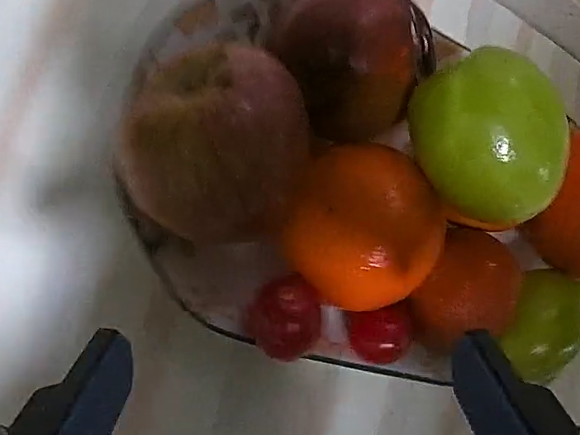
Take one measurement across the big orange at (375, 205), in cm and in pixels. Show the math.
True span ≈ 6.1 cm
Opposite edges: (332, 304), (399, 151)
Span in pixels = √((399 − 332)² + (304 − 151)²) = 167 px
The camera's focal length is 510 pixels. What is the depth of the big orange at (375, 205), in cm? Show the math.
Distance from the camera = focal length × true span ÷ span in pixels = 510 × 6.1 ÷ 167 = 18.6 cm
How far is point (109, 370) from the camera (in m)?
0.097
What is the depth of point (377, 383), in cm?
23.3
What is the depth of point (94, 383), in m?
0.090
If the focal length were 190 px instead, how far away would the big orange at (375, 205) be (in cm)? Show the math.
Distance from the camera = focal length × true span ÷ span in pixels = 190 × 6.1 ÷ 167 = 6.9 cm
